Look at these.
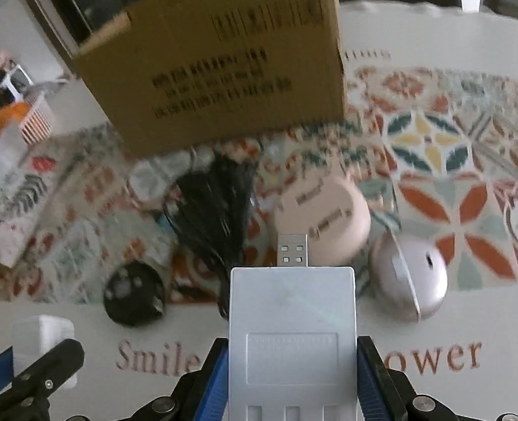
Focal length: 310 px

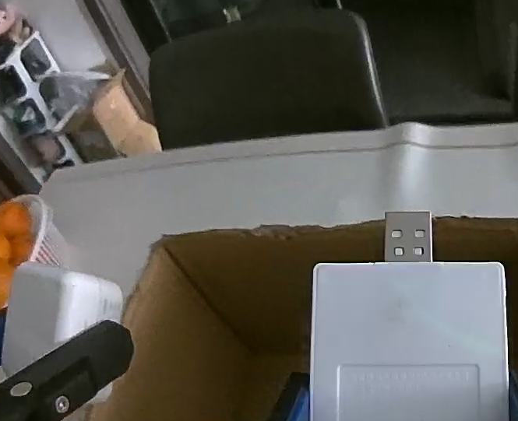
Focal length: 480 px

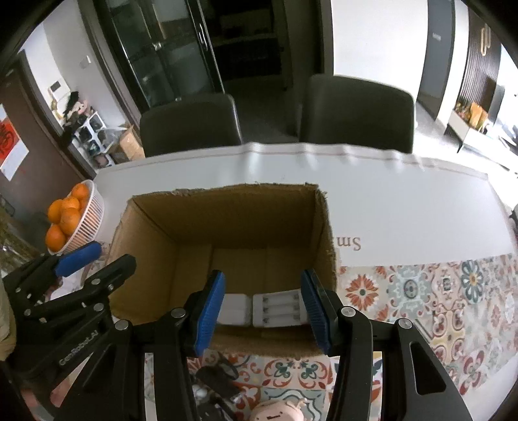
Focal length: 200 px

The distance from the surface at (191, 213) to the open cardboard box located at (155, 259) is 10.1cm.
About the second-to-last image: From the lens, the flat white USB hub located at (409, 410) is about 9.8cm away.
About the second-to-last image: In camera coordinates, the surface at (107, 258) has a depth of 58.3cm.
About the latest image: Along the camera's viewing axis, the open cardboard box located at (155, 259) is 26.5cm out.
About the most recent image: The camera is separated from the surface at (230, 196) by 20.3cm.
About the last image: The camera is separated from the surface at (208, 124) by 48.4cm.
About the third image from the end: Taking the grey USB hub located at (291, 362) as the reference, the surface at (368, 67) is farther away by 25.1cm.
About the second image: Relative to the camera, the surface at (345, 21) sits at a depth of 53.4cm.
